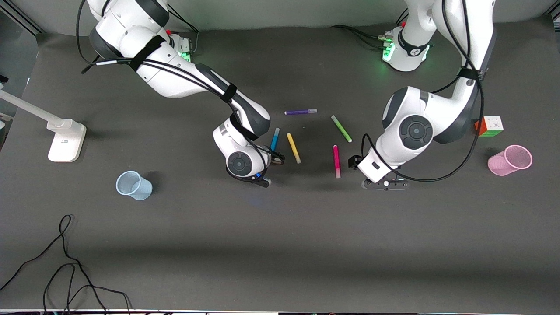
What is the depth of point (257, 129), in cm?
78.7
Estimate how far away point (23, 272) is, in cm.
101.2
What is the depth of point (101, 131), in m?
1.190
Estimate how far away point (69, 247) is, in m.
1.029
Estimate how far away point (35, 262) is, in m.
1.018
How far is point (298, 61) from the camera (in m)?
1.263
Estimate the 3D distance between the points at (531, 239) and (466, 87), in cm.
71.9
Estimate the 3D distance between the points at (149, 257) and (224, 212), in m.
0.296
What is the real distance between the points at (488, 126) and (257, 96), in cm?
89.9
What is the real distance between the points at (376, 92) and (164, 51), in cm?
85.5
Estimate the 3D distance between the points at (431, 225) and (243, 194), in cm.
67.5
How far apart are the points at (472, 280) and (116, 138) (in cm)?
140.8
